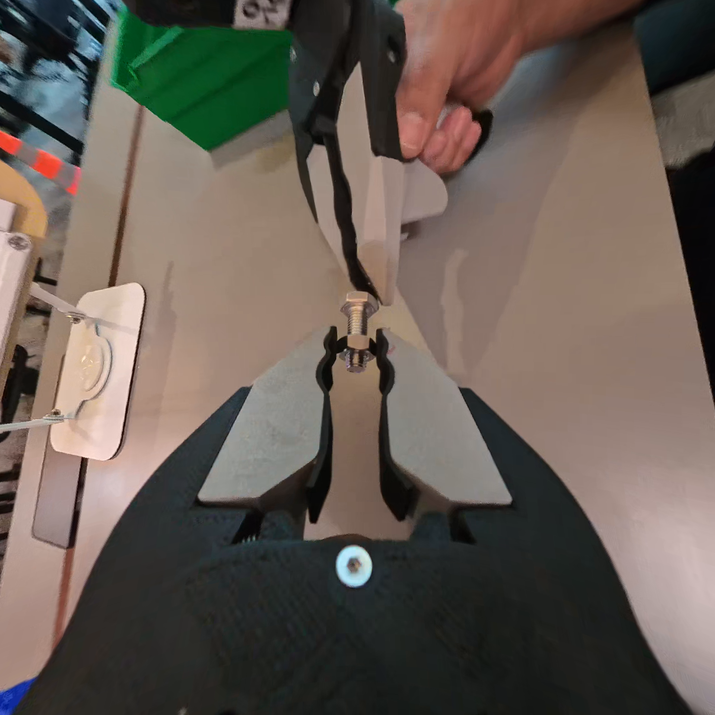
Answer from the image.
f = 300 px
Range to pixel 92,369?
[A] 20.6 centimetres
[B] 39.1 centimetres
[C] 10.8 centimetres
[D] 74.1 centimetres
B

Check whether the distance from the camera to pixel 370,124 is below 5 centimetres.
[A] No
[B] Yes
A

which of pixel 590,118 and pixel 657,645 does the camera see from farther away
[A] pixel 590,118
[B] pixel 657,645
A

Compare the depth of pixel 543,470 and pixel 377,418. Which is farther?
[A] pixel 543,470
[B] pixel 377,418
B

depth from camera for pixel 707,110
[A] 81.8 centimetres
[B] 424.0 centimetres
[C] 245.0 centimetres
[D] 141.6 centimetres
A

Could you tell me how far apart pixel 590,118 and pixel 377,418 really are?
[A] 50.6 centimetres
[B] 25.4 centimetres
B

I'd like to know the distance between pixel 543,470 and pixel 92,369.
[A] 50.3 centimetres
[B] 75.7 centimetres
A

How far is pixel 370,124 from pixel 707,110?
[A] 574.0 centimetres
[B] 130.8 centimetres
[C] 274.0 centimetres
B

